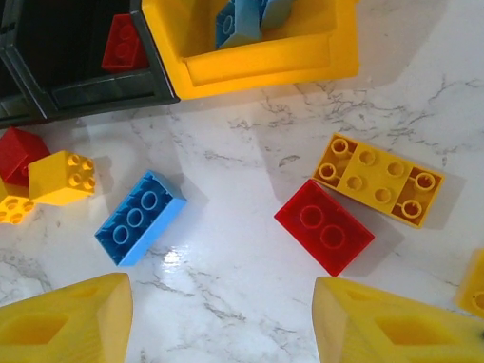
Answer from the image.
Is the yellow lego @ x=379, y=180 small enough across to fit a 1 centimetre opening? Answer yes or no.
no
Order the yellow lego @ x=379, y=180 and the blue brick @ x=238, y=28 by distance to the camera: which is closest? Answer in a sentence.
Of the yellow lego @ x=379, y=180 and the blue brick @ x=238, y=28, the camera is closer to the yellow lego.
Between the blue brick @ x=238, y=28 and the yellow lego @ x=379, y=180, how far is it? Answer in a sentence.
Taking depth into account, the yellow lego @ x=379, y=180 and the blue brick @ x=238, y=28 are 13.0 centimetres apart.
